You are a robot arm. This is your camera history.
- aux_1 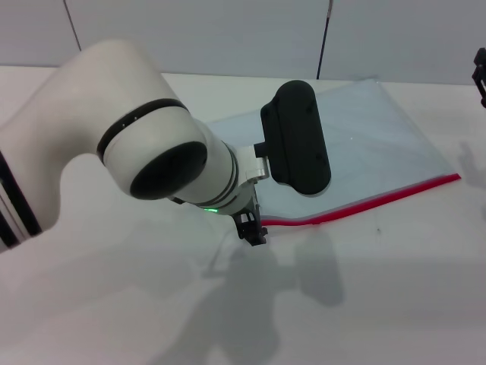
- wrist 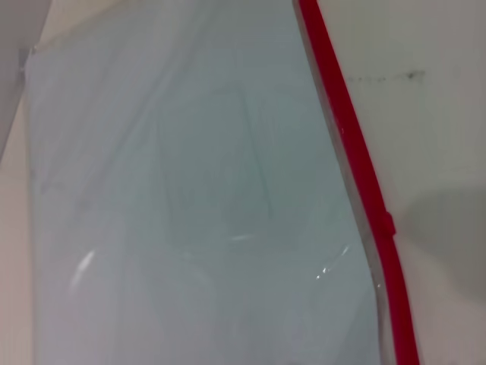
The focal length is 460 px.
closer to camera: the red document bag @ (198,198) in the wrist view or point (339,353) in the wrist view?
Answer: Weighing the red document bag @ (198,198) in the wrist view against point (339,353) in the wrist view for camera distance, the nearer is point (339,353) in the wrist view.
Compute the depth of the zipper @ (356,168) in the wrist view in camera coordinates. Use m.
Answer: The zipper @ (356,168) in the wrist view is at a depth of 0.239 metres.
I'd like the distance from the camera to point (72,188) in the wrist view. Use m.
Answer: The distance between the lens and point (72,188) in the wrist view is 0.317 metres.
